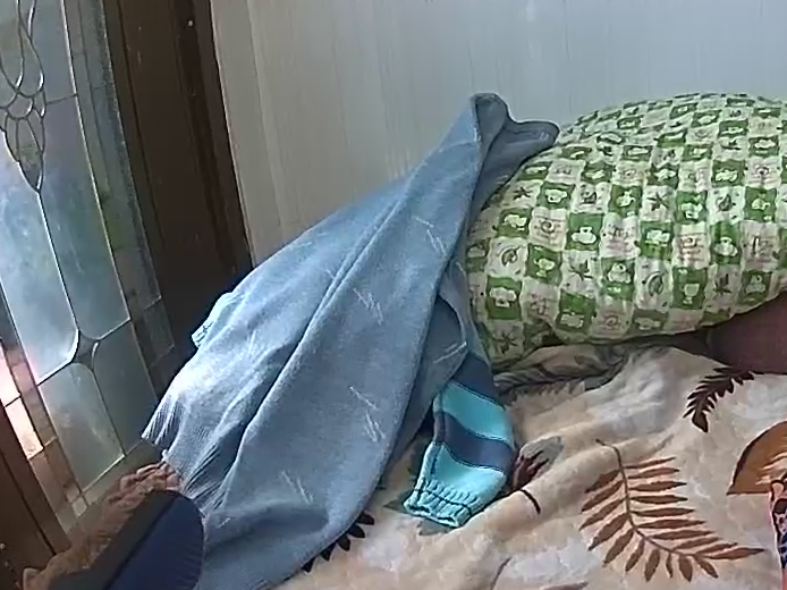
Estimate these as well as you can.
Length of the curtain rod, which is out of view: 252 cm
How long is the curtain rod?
252 cm

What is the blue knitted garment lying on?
It is lying on a beige blanket or bedspread with a brown leaf pattern.

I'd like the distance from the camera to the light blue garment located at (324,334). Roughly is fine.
~66 cm

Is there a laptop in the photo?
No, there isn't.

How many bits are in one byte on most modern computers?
Eight bits

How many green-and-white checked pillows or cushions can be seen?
There is one.

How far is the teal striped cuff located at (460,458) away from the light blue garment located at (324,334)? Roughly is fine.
~18 cm

